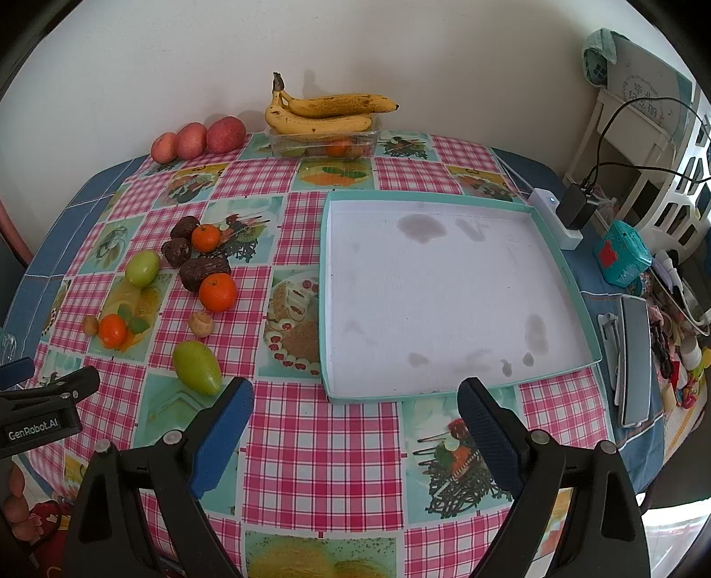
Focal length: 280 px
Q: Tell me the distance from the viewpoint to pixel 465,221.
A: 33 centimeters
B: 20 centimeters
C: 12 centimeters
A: A
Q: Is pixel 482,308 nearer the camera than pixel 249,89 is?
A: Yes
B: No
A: A
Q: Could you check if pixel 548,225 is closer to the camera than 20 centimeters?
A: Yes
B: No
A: B
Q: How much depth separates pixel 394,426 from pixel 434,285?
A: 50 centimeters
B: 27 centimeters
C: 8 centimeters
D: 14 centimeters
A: C
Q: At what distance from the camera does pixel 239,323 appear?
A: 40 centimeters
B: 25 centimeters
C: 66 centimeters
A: B
